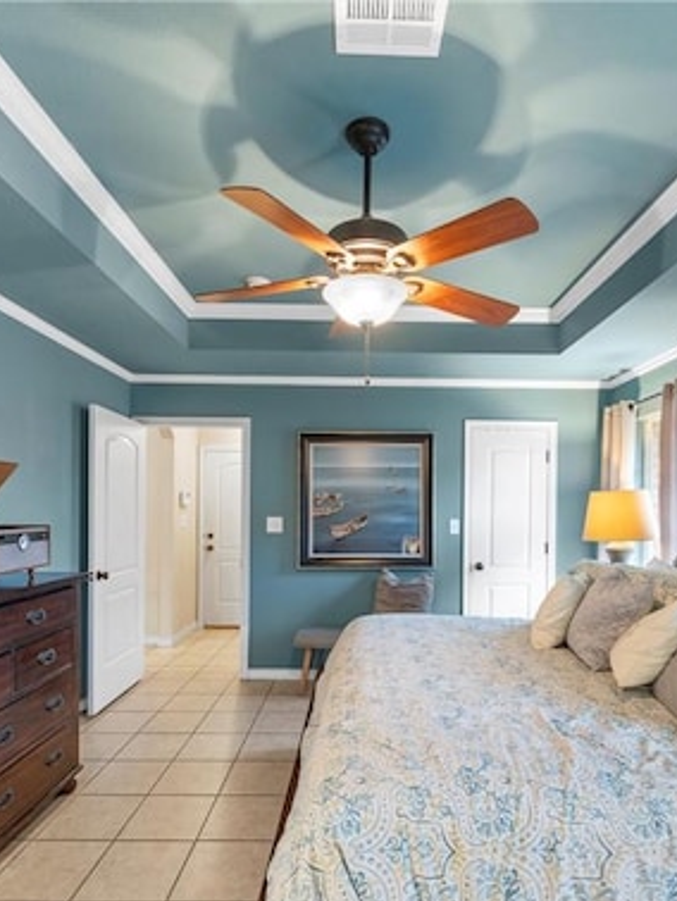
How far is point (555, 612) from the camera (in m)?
2.547
